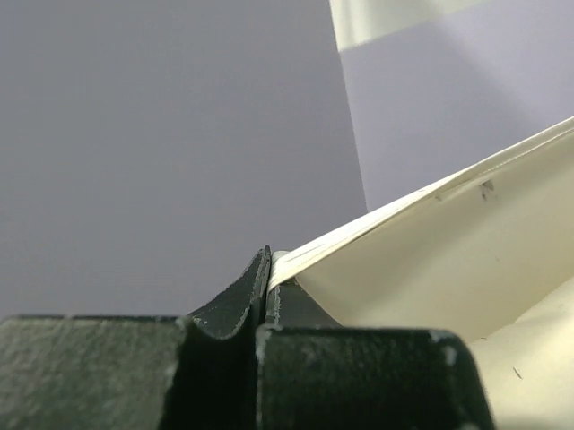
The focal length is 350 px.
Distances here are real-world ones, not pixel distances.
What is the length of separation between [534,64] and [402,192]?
390 millimetres

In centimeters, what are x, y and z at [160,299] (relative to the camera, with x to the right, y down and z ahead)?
(-21.6, 14.3, 60.6)

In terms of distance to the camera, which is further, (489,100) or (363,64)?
(363,64)

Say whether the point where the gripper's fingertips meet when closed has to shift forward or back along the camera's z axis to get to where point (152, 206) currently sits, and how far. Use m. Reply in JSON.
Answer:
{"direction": "forward", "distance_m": 0.436}

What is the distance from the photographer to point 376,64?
2.839ft

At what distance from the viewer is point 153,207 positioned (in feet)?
1.925

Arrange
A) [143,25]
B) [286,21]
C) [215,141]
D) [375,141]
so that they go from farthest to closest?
[375,141]
[286,21]
[215,141]
[143,25]

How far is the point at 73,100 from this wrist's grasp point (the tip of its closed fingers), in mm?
490

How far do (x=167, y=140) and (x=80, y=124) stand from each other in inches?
5.25

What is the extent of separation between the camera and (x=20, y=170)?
1.517ft

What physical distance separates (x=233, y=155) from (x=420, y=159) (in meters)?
0.468

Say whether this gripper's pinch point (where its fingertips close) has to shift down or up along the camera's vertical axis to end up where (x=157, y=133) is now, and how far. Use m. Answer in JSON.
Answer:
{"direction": "up", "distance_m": 0.159}

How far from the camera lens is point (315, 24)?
84.4 centimetres

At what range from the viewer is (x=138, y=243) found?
1.882ft

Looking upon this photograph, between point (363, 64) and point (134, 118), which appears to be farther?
point (363, 64)

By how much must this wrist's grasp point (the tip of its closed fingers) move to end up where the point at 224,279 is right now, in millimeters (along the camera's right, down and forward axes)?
(-113, 104, 534)

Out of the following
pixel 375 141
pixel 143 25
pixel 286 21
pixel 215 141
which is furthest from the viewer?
pixel 375 141

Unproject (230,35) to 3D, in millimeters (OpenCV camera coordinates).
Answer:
(-106, -352, 675)

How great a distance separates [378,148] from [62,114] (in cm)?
72.0

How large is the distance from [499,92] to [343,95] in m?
0.367

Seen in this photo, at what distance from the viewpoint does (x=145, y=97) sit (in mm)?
566

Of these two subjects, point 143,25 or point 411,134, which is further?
point 411,134

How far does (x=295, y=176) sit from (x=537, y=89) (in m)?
0.496

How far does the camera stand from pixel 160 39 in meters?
0.578

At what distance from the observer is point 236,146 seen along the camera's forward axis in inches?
27.28

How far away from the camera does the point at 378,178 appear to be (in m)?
0.966

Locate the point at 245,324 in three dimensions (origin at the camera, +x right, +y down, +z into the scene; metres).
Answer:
(-0.008, 0.023, 0.074)
